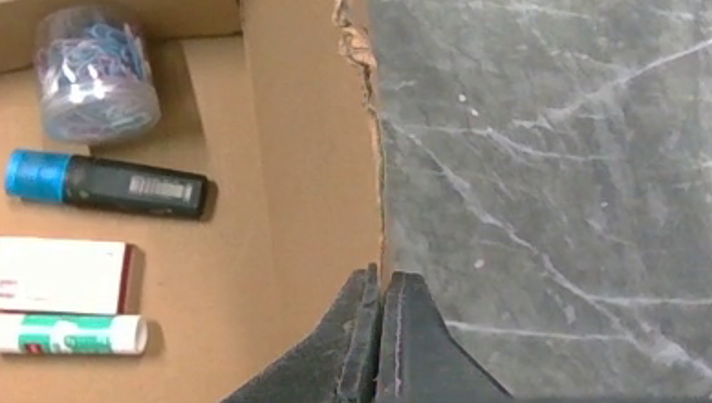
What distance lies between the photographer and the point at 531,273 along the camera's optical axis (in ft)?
1.376

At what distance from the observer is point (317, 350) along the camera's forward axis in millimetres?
103

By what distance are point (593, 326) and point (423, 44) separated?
7.19 inches

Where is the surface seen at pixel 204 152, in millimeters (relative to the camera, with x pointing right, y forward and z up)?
(-83, 447, 27)

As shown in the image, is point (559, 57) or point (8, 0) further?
point (559, 57)

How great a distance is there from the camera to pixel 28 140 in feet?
1.504

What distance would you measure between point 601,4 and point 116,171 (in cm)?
28.5

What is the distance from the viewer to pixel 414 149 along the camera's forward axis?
439 mm

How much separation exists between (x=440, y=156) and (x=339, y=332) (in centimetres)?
33.4

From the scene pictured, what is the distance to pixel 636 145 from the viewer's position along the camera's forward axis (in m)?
0.428

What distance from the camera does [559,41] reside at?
1.460ft

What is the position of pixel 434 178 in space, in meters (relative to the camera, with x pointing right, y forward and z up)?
(0.044, 0.435, 0.013)

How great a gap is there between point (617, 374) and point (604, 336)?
2.1 centimetres

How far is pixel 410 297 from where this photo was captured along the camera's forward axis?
12.5cm

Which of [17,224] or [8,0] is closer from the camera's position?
[8,0]

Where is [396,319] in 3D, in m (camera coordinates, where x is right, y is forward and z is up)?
(0.006, 0.115, -0.017)

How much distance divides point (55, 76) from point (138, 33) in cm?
4.8

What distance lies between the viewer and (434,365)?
95 millimetres

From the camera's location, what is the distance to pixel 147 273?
1.430ft

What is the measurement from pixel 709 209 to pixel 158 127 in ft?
1.007
